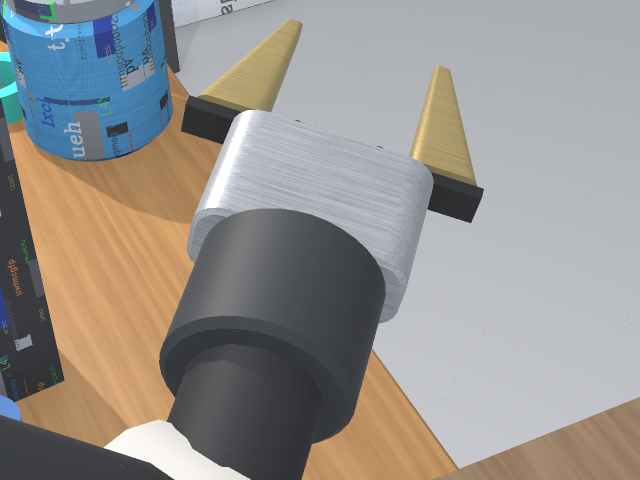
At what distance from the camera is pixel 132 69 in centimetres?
79.7

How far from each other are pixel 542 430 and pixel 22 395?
1.18m

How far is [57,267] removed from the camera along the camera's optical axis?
76.2 cm

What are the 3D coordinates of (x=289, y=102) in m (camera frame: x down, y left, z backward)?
(-0.215, 0.048, -2.334)

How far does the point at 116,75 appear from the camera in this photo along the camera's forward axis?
0.79m

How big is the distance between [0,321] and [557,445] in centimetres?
41.2

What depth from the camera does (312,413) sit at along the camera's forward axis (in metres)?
0.51

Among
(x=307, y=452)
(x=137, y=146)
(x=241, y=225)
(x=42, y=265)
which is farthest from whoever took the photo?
(x=137, y=146)

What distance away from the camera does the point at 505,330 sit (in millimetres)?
1917

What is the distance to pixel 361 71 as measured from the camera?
239.1 cm

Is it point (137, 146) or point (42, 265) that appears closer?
point (42, 265)

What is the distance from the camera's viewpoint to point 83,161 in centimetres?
83.0

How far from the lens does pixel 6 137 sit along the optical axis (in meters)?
0.60

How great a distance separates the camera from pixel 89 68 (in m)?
0.78

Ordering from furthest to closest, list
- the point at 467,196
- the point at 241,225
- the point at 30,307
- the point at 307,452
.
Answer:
the point at 30,307, the point at 467,196, the point at 241,225, the point at 307,452

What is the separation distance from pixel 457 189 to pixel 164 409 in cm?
18.2

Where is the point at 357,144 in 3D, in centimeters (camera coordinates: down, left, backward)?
(-3.7, -1.5, -58.1)

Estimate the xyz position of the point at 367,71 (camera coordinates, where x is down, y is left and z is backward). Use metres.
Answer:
(-0.270, -0.076, -2.390)

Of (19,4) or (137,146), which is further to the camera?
(137,146)

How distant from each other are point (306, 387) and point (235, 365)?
2.6 cm

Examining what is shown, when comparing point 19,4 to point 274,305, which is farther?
point 19,4

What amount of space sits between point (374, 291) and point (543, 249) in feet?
5.01

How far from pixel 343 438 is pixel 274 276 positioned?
0.17 m
